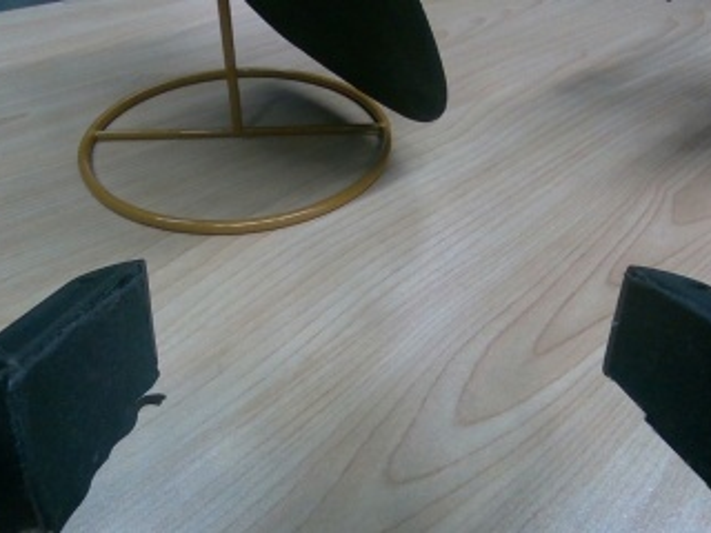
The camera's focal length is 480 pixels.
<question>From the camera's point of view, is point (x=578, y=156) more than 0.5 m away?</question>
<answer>nope</answer>
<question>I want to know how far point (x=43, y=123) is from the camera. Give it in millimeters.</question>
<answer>260 mm</answer>
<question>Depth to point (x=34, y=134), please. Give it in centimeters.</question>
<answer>25.2 cm</answer>
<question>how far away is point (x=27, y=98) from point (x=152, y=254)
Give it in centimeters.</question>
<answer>17.5 cm</answer>
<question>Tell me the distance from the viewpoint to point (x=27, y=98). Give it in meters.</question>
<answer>0.280 m</answer>
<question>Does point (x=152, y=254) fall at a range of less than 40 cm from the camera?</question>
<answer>yep</answer>
